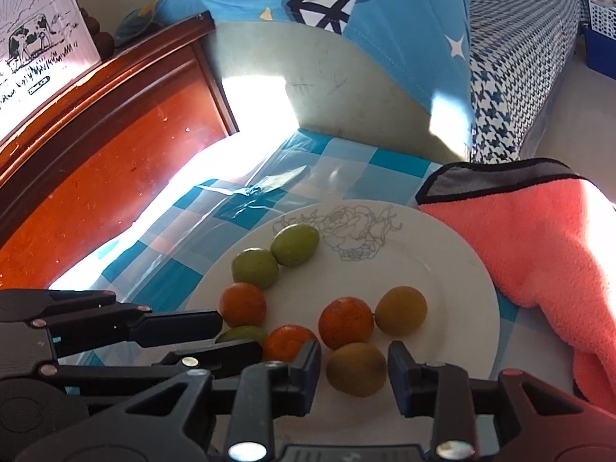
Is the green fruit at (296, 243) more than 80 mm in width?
no
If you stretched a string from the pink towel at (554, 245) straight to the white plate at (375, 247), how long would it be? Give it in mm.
Looks like 125 mm.
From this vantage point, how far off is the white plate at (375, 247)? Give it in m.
Its depth is about 0.252 m.
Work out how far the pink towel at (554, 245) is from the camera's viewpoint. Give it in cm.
Roughly 19.9 cm from the viewpoint.
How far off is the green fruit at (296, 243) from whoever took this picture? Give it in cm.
I'd estimate 24.4 cm.
